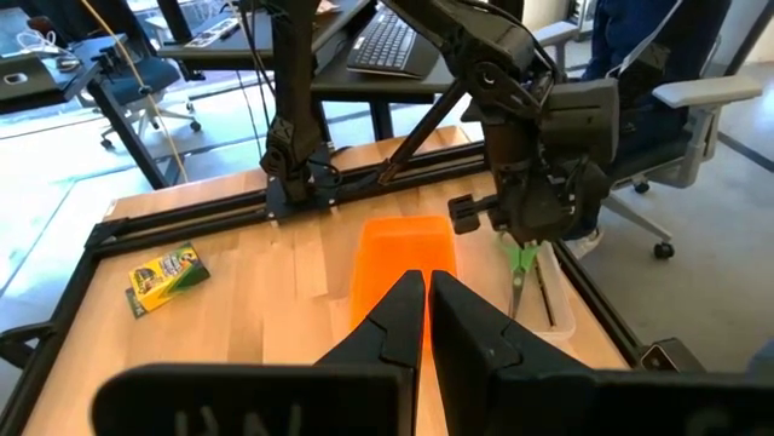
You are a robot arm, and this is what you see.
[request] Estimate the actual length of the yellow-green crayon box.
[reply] 5.0 inches
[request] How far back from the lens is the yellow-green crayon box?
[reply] 23.2 inches
